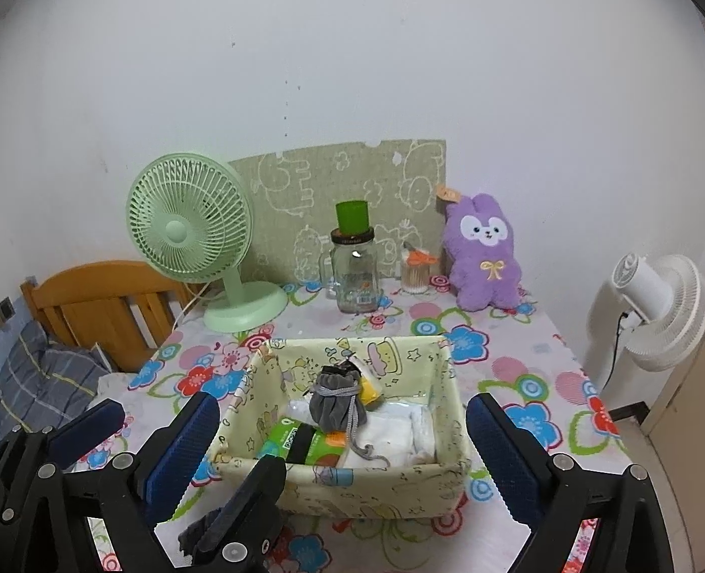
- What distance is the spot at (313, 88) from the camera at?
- 0.491 m
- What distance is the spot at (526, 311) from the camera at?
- 0.487 m
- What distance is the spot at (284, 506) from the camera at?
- 0.212 m
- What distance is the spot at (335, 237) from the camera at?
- 0.487 m
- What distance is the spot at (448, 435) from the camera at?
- 0.218 m
